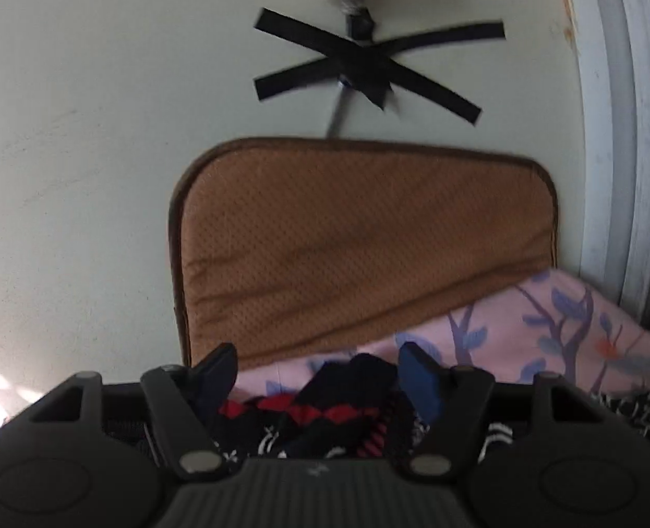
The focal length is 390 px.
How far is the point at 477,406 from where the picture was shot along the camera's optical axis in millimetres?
75

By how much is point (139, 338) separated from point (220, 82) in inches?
8.23

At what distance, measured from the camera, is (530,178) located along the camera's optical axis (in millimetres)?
301

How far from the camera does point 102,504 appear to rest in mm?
41

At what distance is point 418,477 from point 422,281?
258 mm

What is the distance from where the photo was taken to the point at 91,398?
0.069 meters

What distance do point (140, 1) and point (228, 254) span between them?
20.2cm

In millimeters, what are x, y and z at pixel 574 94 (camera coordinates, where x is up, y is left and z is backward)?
(165, -243, -298)

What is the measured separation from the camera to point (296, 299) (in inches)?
11.46

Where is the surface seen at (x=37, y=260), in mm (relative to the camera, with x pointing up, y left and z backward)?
(3, 231, -253)

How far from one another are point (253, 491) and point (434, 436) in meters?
0.034

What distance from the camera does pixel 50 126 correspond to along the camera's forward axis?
0.739 feet

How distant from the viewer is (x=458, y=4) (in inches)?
10.00

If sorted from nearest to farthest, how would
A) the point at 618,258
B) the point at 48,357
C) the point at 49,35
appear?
the point at 49,35 < the point at 48,357 < the point at 618,258

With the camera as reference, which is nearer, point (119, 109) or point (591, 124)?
point (119, 109)

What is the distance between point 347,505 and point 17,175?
1.047 feet

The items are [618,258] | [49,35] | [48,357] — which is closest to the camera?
[49,35]

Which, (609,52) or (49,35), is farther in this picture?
(609,52)

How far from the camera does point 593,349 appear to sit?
0.242 m

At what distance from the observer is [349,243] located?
0.284 metres

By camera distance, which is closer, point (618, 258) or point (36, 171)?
point (36, 171)

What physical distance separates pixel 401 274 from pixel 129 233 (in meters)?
0.209

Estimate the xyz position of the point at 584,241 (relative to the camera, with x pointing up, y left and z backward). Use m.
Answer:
(0.023, -0.274, -0.348)
